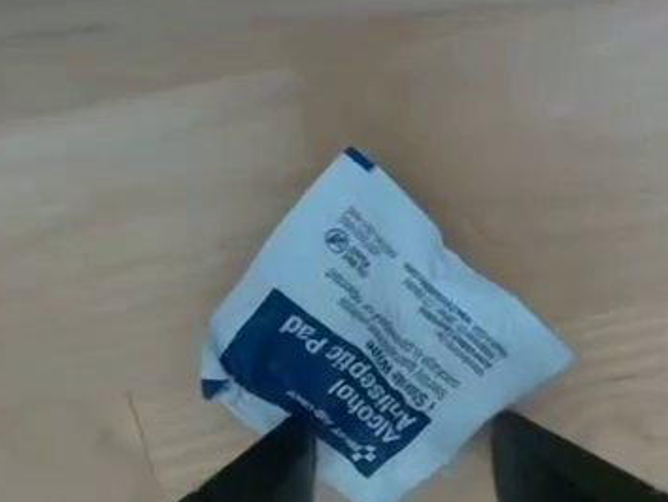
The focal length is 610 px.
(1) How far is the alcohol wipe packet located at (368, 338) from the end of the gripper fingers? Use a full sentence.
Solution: Measured at the fingertips, my distance to the alcohol wipe packet located at (368, 338) is 1.0 in.
